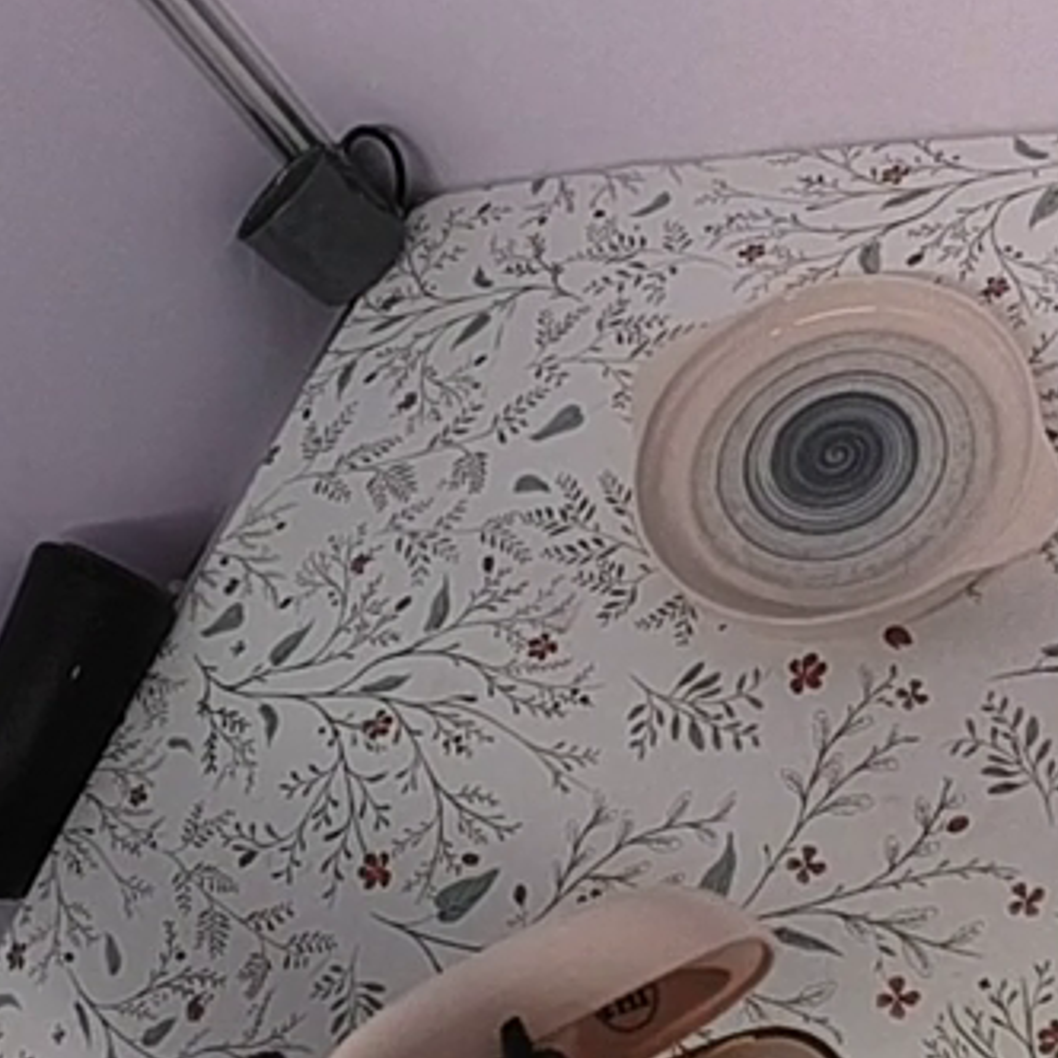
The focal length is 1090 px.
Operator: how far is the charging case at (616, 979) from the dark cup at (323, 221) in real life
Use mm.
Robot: around 686 millimeters
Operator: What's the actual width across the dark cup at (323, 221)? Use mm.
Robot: around 122 millimeters
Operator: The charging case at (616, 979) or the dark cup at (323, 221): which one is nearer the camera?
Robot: the charging case
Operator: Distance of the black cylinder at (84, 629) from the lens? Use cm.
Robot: around 61.6 centimeters
